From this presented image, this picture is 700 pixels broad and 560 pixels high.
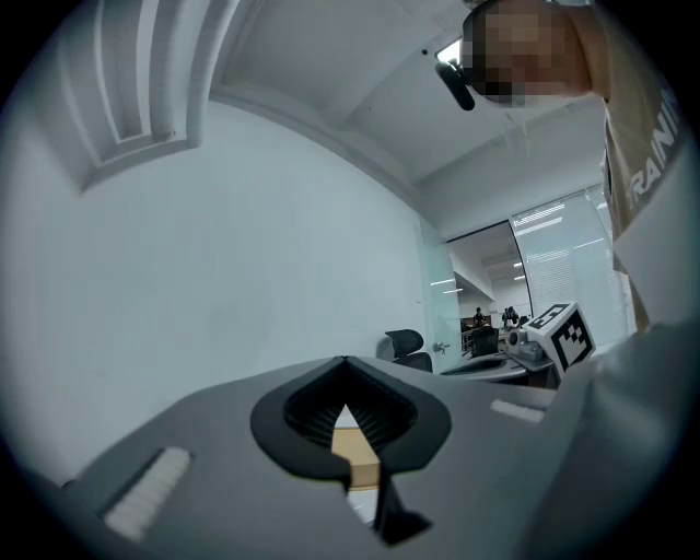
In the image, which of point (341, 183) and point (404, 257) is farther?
point (404, 257)

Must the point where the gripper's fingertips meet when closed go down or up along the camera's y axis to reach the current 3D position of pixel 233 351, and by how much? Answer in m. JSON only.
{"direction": "down", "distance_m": 0.229}

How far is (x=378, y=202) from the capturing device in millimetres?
1372

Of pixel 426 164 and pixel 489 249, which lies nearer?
pixel 426 164

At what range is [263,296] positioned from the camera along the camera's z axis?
66.1 cm

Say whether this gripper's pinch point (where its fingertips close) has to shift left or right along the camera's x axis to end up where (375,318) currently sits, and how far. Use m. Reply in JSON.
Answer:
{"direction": "right", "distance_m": 0.160}

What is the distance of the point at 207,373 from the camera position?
45.4 cm

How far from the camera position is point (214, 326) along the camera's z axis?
1.695 feet

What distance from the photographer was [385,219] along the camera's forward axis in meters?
1.372

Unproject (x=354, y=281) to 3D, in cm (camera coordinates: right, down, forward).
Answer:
(3.2, 1.2, 100.1)

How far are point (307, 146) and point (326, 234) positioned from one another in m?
0.748

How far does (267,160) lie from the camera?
2.578ft

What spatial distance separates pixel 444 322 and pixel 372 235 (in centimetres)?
120.1

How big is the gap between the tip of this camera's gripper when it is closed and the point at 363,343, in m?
0.895

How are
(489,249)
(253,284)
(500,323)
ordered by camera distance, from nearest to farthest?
(253,284) < (489,249) < (500,323)

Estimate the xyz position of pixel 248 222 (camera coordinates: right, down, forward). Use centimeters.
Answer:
(-46.9, -26.6, 67.5)

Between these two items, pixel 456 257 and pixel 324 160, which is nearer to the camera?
pixel 324 160

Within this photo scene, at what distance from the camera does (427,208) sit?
2.357 meters

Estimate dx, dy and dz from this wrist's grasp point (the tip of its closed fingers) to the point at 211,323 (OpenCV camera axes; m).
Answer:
(-0.535, 0.113, 0.402)

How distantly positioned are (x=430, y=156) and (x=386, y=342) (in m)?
2.658

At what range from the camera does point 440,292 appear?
5.447 ft

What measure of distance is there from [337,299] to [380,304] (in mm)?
341

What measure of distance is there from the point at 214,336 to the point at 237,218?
0.517 m

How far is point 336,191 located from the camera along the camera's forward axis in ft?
3.521

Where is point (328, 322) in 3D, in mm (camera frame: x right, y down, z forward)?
(-109, 220, 832)

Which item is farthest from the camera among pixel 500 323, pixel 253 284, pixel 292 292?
pixel 500 323

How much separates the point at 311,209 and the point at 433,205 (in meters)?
2.194
